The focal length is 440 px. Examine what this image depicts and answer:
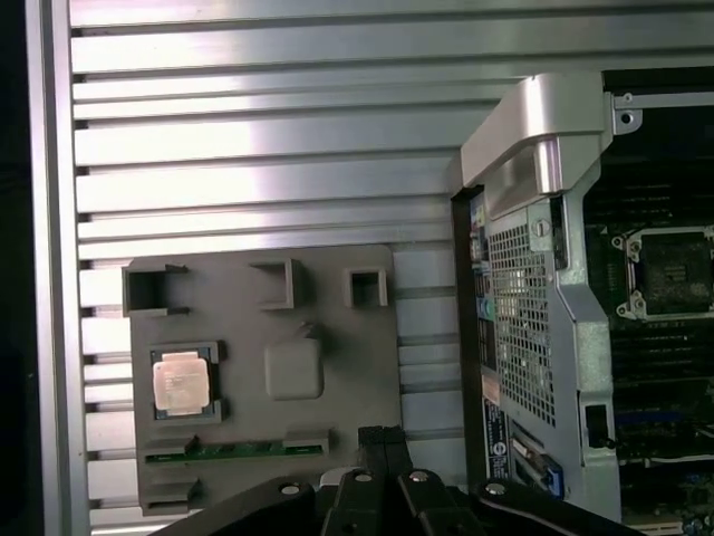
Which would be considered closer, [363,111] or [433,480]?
[433,480]

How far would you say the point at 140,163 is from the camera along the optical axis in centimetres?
37.5

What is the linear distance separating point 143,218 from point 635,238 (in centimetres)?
40.9

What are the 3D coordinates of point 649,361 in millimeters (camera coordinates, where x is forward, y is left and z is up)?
(355, -239, -72)

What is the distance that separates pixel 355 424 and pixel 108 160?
30.5 cm

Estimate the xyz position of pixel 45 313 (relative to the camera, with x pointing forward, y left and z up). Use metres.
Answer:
(0.367, 0.259, -0.034)

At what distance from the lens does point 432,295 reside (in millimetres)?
376

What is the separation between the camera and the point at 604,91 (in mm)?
209

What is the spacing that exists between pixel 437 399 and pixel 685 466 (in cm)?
17.1

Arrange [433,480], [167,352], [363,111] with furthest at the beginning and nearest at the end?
[363,111] > [167,352] > [433,480]

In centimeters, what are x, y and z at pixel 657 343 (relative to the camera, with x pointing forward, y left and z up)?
(35.6, -24.6, -5.8)

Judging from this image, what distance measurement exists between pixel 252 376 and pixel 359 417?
9.4 cm

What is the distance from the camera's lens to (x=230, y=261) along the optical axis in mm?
368

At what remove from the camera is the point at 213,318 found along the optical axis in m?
0.365

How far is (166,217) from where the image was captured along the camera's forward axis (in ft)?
1.227

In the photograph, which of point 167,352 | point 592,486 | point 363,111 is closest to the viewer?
point 592,486

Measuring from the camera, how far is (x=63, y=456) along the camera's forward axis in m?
0.366

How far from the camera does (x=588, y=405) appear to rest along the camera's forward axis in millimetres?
205

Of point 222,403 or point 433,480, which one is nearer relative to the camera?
point 433,480

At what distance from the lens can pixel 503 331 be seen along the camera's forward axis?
302 mm

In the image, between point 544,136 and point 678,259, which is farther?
point 678,259

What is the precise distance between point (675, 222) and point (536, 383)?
0.714 feet

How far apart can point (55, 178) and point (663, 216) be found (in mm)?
509
